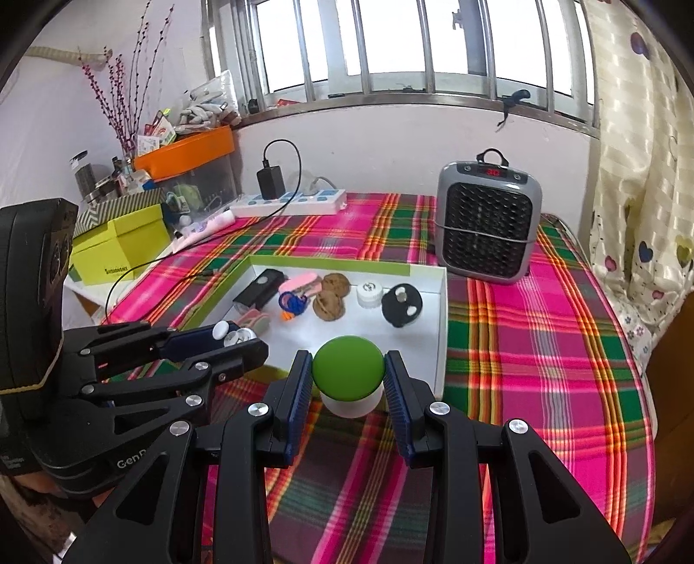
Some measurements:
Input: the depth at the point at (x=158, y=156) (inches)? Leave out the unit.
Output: 17.8
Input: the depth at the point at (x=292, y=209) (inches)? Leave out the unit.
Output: 19.1
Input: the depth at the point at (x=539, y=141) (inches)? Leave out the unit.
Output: 15.3
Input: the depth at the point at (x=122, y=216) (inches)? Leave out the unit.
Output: 14.0
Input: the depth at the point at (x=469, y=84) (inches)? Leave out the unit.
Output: 16.6
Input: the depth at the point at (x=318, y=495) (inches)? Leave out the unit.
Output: 5.5
